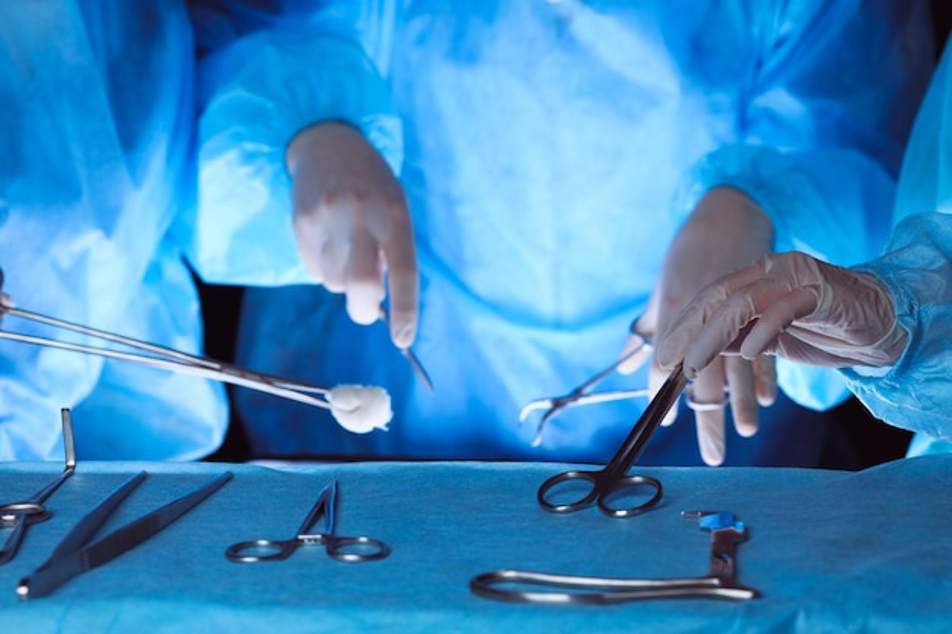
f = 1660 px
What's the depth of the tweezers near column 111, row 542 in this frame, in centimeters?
approx. 73.7cm
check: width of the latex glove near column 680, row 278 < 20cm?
yes
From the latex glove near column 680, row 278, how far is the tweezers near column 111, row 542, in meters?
approx. 0.564m
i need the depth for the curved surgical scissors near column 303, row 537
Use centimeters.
approx. 75.3cm
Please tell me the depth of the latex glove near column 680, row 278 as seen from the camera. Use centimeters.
approx. 119.1cm
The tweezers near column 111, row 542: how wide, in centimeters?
approx. 2.3cm
